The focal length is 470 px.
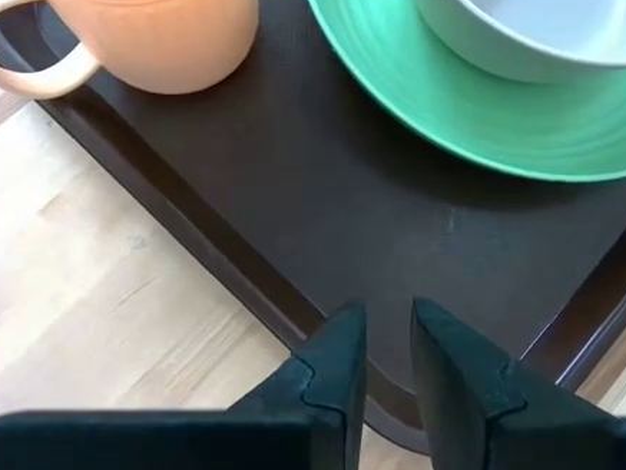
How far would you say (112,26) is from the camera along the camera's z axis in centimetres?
17.2

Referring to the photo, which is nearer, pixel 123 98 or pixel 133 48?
pixel 133 48

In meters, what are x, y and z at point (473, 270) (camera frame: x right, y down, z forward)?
(0.084, 0.018, 0.237)

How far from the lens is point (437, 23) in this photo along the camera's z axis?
0.21 metres

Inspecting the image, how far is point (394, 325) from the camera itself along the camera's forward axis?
0.23m

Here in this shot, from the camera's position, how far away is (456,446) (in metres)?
0.07

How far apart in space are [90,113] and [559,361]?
0.836 feet

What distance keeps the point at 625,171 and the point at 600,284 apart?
0.06m

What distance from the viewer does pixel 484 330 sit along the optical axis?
0.23 meters

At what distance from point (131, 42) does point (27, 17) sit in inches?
3.78

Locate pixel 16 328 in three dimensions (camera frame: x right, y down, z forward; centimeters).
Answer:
(-13.9, 4.4, 22.8)

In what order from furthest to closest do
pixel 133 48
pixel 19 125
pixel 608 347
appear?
1. pixel 19 125
2. pixel 608 347
3. pixel 133 48

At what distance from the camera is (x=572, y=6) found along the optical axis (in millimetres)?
248

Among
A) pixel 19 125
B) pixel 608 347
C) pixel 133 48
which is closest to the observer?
pixel 133 48

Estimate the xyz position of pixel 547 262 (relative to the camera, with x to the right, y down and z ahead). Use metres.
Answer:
(0.126, 0.015, 0.238)

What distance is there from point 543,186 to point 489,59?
79mm

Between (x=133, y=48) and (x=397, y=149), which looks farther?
(x=397, y=149)

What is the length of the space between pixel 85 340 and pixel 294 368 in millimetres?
191

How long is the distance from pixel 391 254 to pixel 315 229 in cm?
4.1

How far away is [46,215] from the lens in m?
0.23

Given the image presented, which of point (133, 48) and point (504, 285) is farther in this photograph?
point (504, 285)

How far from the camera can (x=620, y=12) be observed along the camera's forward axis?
241 millimetres

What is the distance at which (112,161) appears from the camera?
8.58 inches
